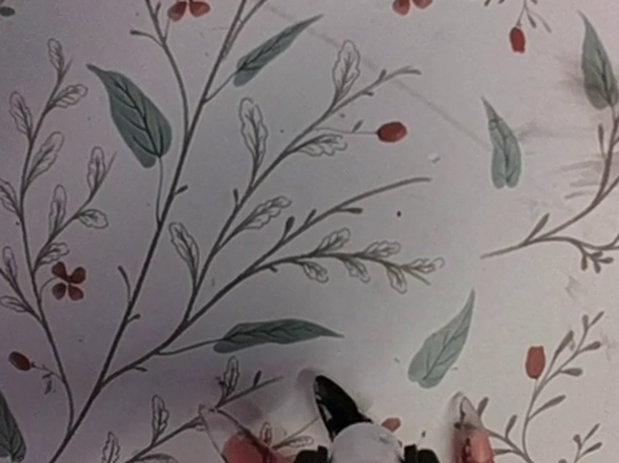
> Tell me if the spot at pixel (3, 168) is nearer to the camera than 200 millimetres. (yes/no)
yes
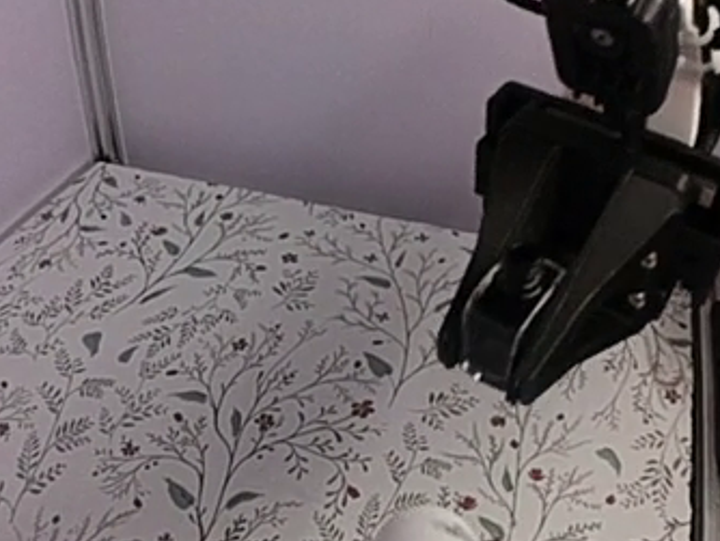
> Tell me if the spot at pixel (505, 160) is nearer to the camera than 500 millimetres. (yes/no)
yes
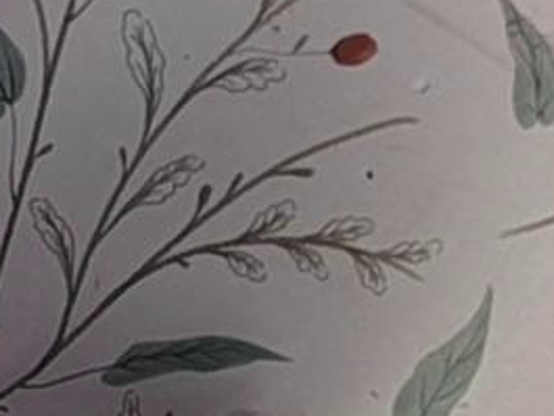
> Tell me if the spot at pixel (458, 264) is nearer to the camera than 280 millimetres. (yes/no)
yes
